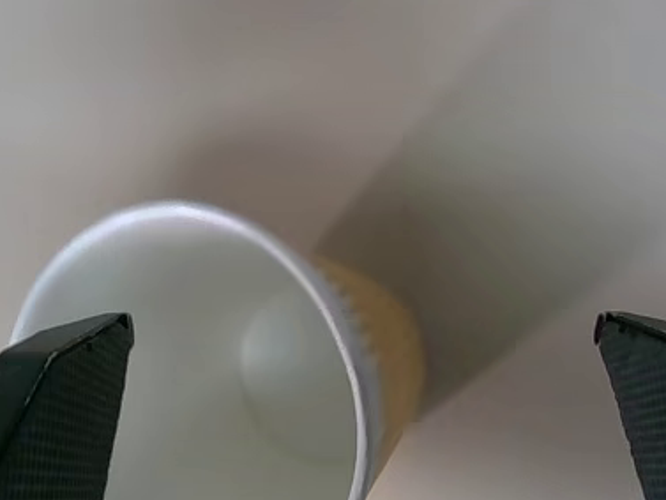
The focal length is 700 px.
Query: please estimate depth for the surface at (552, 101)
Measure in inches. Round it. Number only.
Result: 7
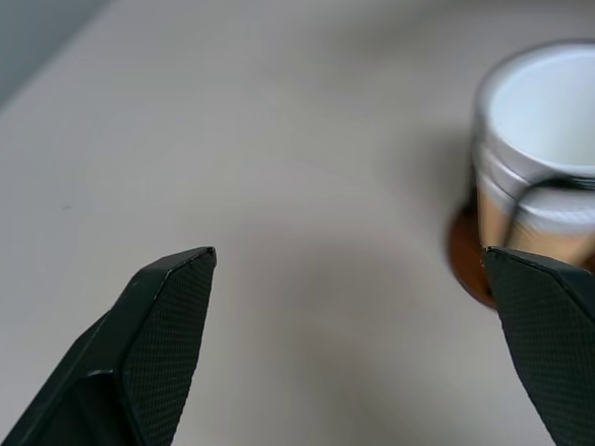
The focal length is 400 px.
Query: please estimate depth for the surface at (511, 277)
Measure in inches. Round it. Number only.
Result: 4
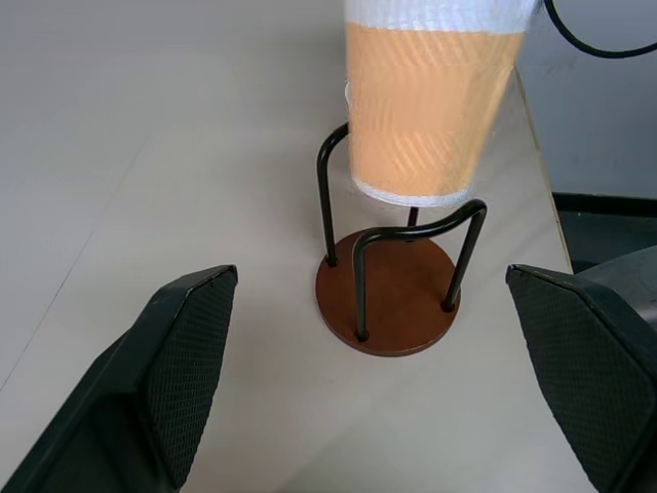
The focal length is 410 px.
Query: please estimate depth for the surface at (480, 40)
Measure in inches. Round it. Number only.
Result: 5
